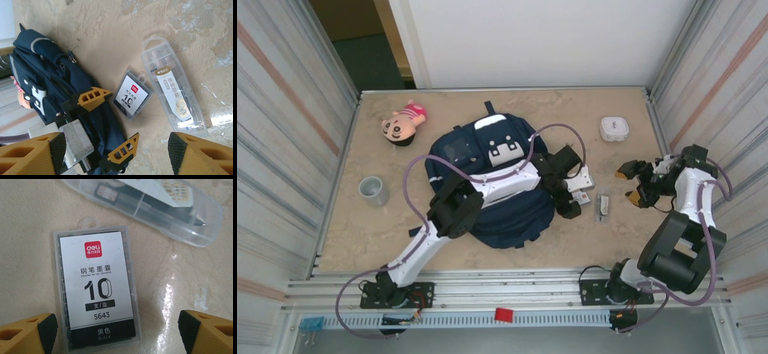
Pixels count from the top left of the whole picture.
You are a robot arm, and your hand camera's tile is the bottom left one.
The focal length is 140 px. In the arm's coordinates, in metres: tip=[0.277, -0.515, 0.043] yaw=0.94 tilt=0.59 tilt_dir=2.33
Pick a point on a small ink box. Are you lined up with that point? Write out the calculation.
Small ink box: at (96, 292)
Where the gripper would land: (114, 314)
Gap right in the image ≈ -0.013 m
Gap up in the image ≈ 0.016 m
Image right, in the arm's axes = (cos(yaw), sin(yaw)) = (cos(0.94), sin(0.94)) = (0.590, 0.808)
Image up, in the arm's axes = (-sin(yaw), cos(yaw)) = (-0.808, 0.590)
Move = gap right × image right + gap up × image up = -0.013 × (0.590, 0.808) + 0.016 × (-0.808, 0.590) = (-0.021, -0.001) m
Target = tip + move = (0.277, -0.515) + (-0.021, -0.001) = (0.256, -0.516) m
Length of the move = √((-0.021)² + (-0.001)²) = 0.021 m
Lined up (within 0.02 m)? 0.021 ≥ 0.02, so no
